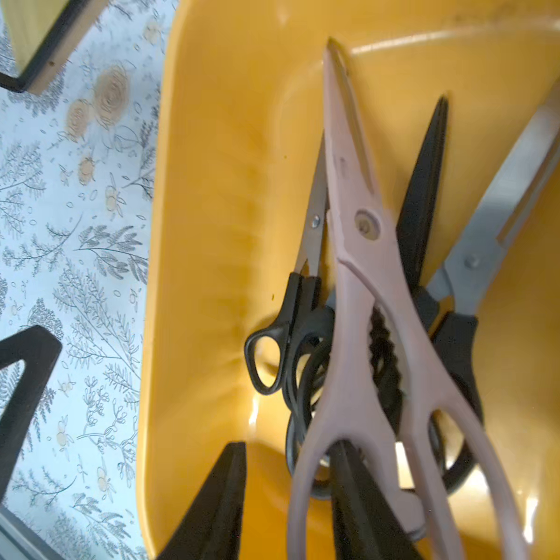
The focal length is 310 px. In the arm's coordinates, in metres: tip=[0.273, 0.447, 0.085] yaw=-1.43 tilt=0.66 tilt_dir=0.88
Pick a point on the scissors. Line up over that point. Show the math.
Scissors: at (358, 421)
Spot straight below the gripper: (349, 393)
Error right in the image ≈ 0.020 m
Error up in the image ≈ 0.013 m (measured parallel to the ground, though from here the point appears below the landing spot)
Image right, in the arm's axes = (cos(yaw), sin(yaw)) = (cos(-1.43), sin(-1.43)) = (0.140, -0.990)
Image up, in the arm's axes = (-sin(yaw), cos(yaw)) = (0.990, 0.140)
Move = error right × image right + error up × image up = 0.020 × (0.140, -0.990) + 0.013 × (0.990, 0.140) = (0.016, -0.018) m
New position = tip + move = (0.273, 0.447) + (0.016, -0.018) = (0.289, 0.429) m
Length of the move = √(0.016² + (-0.018)²) = 0.024 m
Lined up already (within 0.02 m)? 0.024 ≥ 0.02, so no
